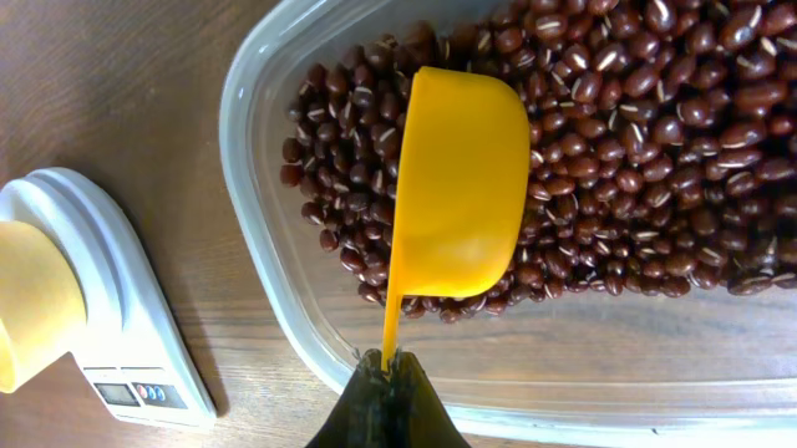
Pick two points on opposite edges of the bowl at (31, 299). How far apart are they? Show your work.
True span ≈ 9.0 cm
Edges: (43, 233), (43, 368)
Span in pixels = 368 − 233 = 135 px
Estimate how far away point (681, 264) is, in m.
0.108
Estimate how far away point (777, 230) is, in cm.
9.5
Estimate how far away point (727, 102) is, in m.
0.091
